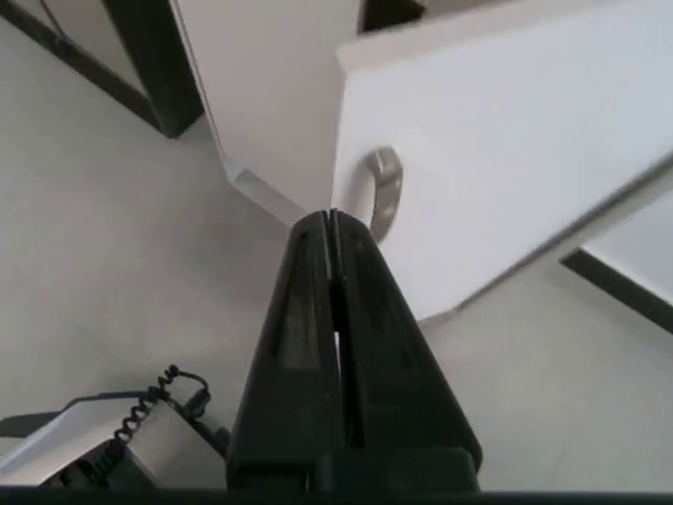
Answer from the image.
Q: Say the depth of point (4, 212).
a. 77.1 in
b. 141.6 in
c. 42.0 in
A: c
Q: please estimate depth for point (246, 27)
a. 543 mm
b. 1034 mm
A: a
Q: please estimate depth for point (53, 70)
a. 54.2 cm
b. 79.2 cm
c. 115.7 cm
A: c
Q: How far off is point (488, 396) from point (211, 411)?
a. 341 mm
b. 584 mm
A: b
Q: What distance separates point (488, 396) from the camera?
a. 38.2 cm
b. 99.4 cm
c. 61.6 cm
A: b
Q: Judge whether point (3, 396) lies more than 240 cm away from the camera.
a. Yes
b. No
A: b
